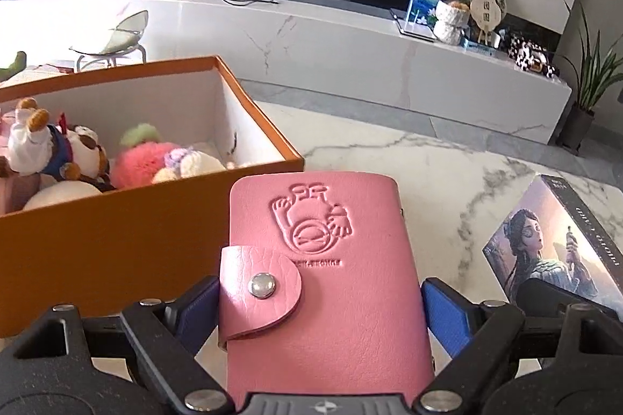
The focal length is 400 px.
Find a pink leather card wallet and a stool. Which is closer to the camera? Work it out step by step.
Pink leather card wallet: pixel (339, 276), depth ≈ 13.5 cm
Stool: pixel (119, 42), depth ≈ 123.5 cm
Comparison: 13.5 < 123.5
Closer: pink leather card wallet
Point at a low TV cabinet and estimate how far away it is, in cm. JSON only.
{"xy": [323, 44], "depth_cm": 148.2}
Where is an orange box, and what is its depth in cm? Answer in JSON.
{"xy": [70, 259], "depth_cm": 22.7}
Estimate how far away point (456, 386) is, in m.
0.07
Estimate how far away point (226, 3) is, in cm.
141.9
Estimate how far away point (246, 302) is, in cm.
12.6
